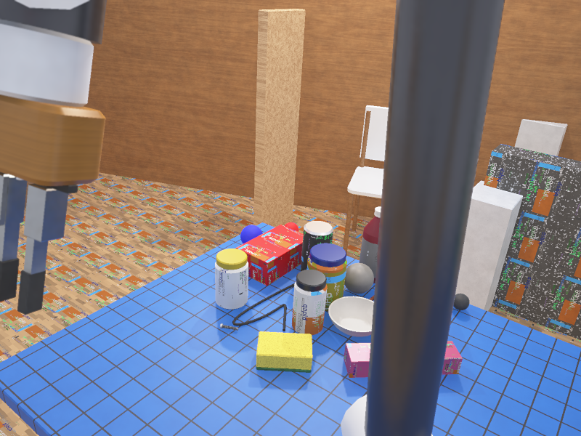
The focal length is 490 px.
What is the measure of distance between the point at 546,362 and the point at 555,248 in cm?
164.5

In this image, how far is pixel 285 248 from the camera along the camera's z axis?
1.114 metres

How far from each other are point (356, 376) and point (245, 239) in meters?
0.473

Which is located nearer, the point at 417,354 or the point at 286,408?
the point at 417,354

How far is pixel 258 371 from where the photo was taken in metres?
0.850

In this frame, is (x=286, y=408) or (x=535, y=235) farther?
(x=535, y=235)

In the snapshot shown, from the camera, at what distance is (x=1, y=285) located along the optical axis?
1.248ft

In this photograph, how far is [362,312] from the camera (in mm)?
999

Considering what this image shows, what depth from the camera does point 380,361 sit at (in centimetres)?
50.7

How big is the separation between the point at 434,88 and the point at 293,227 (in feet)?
2.987

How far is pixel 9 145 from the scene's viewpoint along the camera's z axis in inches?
12.99

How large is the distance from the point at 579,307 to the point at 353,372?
2.005 m

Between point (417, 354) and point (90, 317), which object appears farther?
point (90, 317)

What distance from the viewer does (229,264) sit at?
0.950 m

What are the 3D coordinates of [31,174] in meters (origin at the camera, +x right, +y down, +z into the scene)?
(-0.171, -0.029, 0.325)

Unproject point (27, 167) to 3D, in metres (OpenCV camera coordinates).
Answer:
(-0.174, -0.033, 0.326)

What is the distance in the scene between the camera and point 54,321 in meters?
2.337
